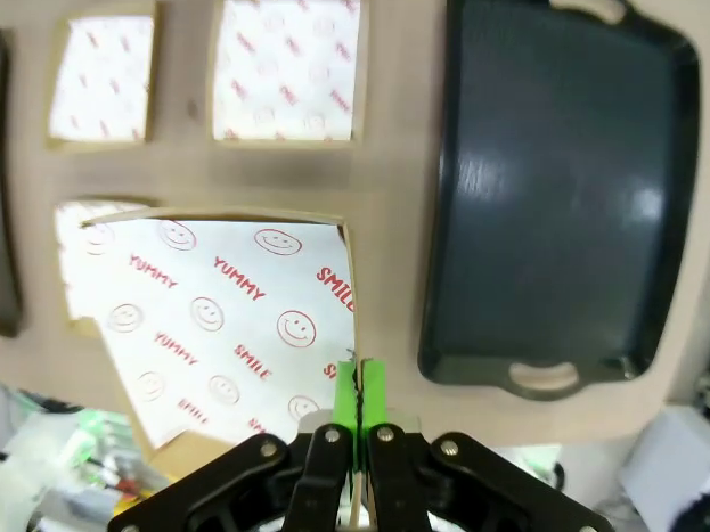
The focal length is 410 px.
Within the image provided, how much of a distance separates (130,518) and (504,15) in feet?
1.36

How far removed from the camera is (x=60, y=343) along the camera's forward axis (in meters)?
0.42

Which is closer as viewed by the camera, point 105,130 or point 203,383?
point 203,383

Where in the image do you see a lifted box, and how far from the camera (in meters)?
(214, 322), 0.156 meters

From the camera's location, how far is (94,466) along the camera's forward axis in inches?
23.91

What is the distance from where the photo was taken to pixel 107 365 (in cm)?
42.7

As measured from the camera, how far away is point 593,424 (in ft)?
1.45

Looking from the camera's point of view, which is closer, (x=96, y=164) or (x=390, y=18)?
(x=390, y=18)

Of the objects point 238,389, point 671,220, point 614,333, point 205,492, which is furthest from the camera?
point 614,333

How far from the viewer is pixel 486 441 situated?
1.464 ft

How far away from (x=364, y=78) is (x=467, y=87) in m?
0.09

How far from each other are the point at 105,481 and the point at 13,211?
54.2 centimetres

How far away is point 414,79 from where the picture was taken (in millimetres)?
336

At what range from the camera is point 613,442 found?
4.884 feet

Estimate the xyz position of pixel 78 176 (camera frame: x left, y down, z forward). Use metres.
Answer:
(0.292, -0.097, 0.362)

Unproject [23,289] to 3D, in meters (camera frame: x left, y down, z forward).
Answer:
(0.417, 0.027, 0.400)

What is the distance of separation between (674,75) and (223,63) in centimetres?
46.1

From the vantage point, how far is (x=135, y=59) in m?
0.33
